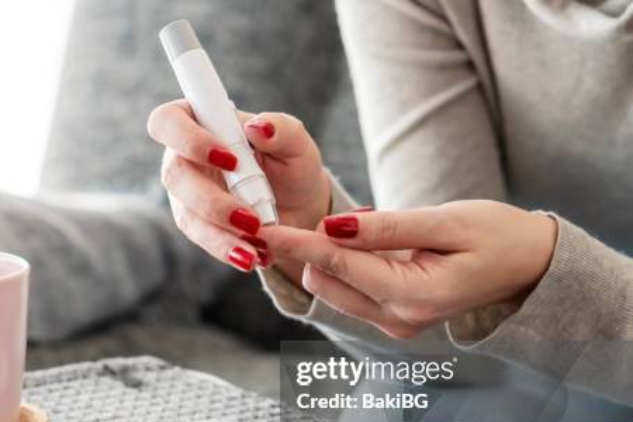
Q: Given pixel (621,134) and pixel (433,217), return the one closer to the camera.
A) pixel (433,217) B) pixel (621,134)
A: A) pixel (433,217)
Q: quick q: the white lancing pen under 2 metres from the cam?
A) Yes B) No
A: A) Yes
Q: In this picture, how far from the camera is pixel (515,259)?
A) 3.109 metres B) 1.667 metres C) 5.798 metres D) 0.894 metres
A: D) 0.894 metres
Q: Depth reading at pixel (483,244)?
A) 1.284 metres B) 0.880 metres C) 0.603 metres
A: B) 0.880 metres
